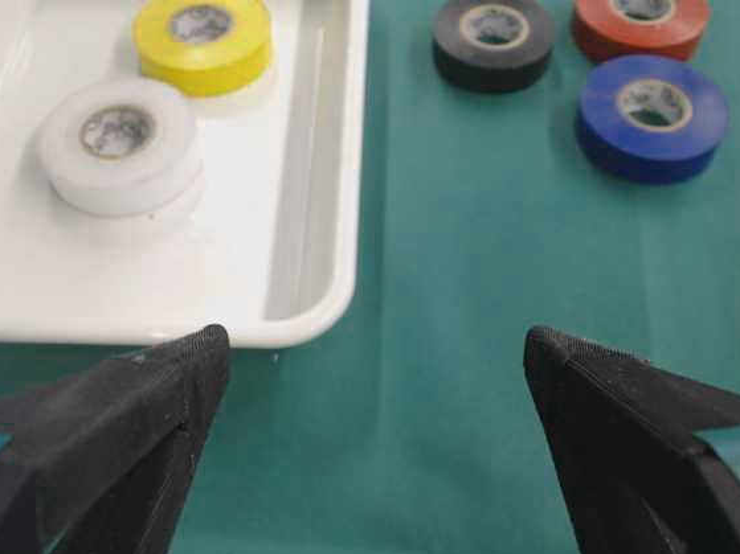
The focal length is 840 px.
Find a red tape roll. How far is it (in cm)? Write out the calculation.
Position in the image: (610, 29)
Edge pixels: (573, 31), (703, 31)
Size in pixels = 703 - 573 = 130 px
True size ≈ 6.9 cm
Depth = focal length × true size / size in pixels = 840 × 6.9 / 130 = 44.6 cm
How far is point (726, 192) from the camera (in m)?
0.419
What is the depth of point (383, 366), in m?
0.367
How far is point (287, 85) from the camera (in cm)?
46.0
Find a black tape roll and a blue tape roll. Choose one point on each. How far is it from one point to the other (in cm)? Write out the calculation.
Black tape roll: at (494, 45), depth ≈ 45.4 cm
Blue tape roll: at (653, 118), depth ≈ 44.4 cm
Gap across the image ≈ 9.2 cm
Depth gap = 45.4 - 44.4 = 1.0 cm
Distance = √(gap across the image² + depth gap²) = √(9.2² + 1.0²) = 9.3 cm
